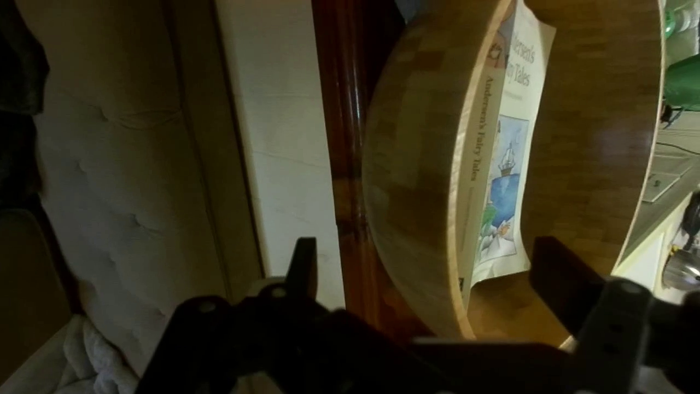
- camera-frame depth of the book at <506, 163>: 30.7 cm.
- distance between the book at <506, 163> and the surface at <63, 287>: 80.6 cm.
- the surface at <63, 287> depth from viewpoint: 74.2 cm.
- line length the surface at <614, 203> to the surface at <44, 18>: 68.8 cm.
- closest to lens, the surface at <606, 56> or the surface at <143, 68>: The surface at <606, 56>.
